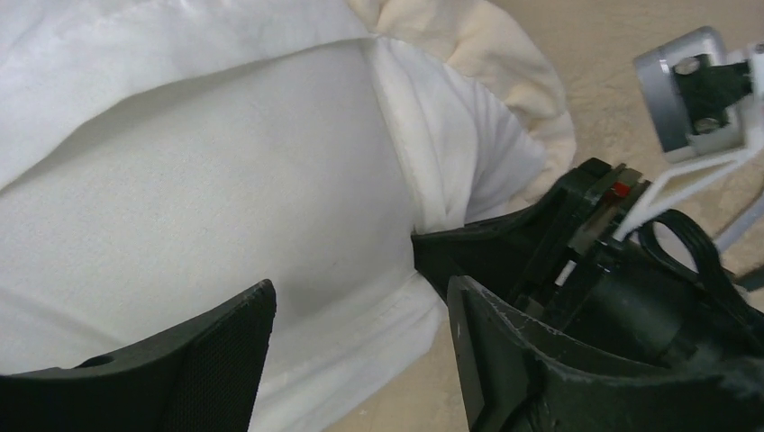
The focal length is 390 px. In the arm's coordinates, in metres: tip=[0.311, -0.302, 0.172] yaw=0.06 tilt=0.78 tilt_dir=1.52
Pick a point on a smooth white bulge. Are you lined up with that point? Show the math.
Smooth white bulge: at (207, 198)
Where the gripper would land if lowered vertically: (359, 257)
Error right in the picture: about -0.066 m
Error up in the picture: about 0.031 m
Picture right, in the arm's axes = (cos(yaw), sin(yaw)) = (cos(0.06), sin(0.06)) = (0.998, 0.060)
Picture up, in the arm's axes = (-sin(yaw), cos(yaw)) = (-0.060, 0.998)
Move = error right * picture right + error up * picture up = -0.066 * (0.998, 0.060) + 0.031 * (-0.060, 0.998) = (-0.068, 0.027) m
Target = tip + move = (0.311, -0.302) + (-0.068, 0.027) = (0.243, -0.275) m
Length of the move = sqrt((-0.068)^2 + 0.027^2) = 0.073 m
Lined up (within 0.02 m)? 0.073 >= 0.02, so no
